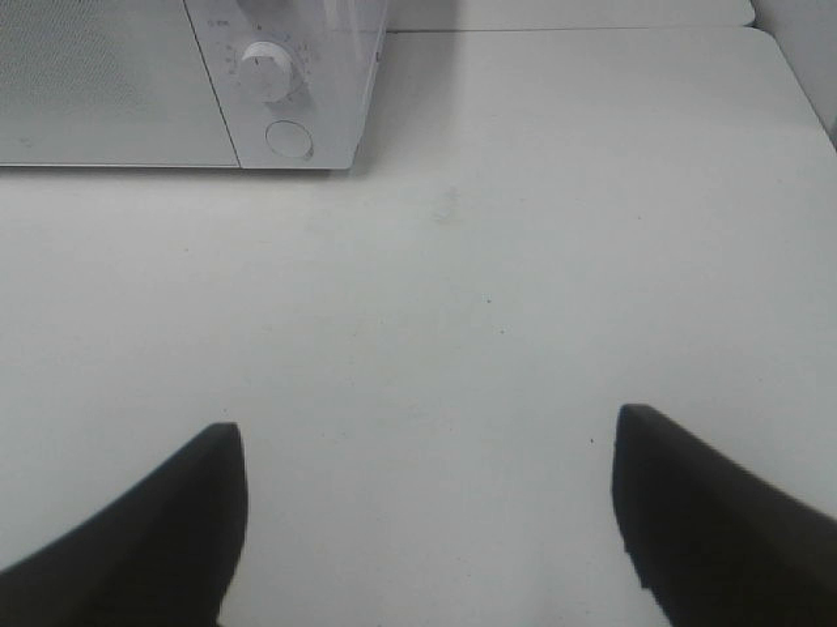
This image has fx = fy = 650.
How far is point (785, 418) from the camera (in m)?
0.390
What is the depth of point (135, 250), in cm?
50.4
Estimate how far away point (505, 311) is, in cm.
44.9
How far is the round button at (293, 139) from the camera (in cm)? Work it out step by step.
Real size ≈ 3.5 cm
Opposite edges: (267, 139), (311, 139)
Size in pixels = 311 − 267 = 44 px
Depth = focal length × real size / size in pixels = 650 × 3.5 / 44 = 51.7 cm
